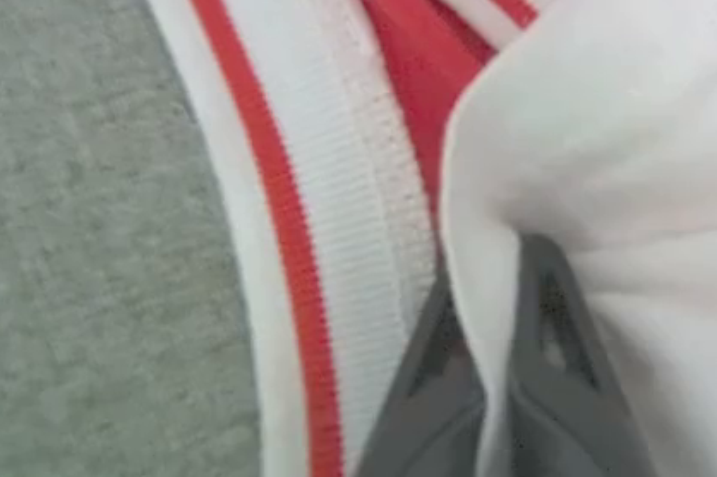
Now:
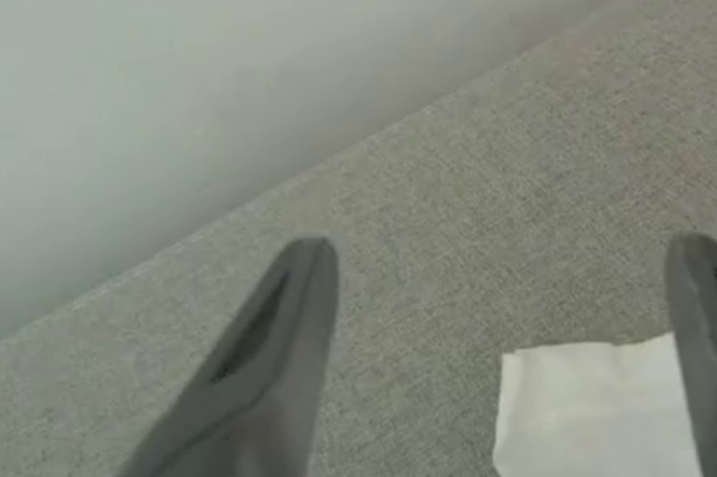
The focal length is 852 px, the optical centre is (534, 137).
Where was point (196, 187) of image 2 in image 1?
out of view
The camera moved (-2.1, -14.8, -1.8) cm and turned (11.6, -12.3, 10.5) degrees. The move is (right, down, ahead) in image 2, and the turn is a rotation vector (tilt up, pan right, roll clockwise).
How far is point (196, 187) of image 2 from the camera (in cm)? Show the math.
Match in image 1: out of view, so can't triangulate
Estimated depth ≈ 37.3 cm
